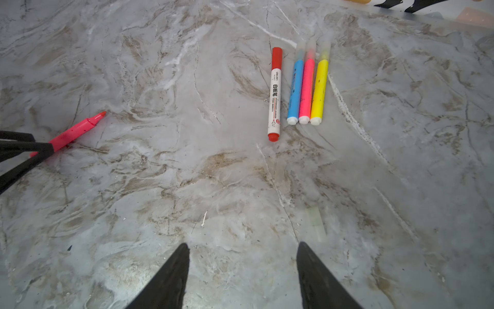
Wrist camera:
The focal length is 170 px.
- To nudge the translucent pen cap at (316, 223) with the gripper, which way should the gripper head, right or left, from the camera's view?
a: right
b: left
- a
- Which of the translucent pen cap at (316, 223) or the white-barrelled pen at (274, 93) leaves more empty space between itself and the bottom of the image?
a: the translucent pen cap
b: the white-barrelled pen
- b
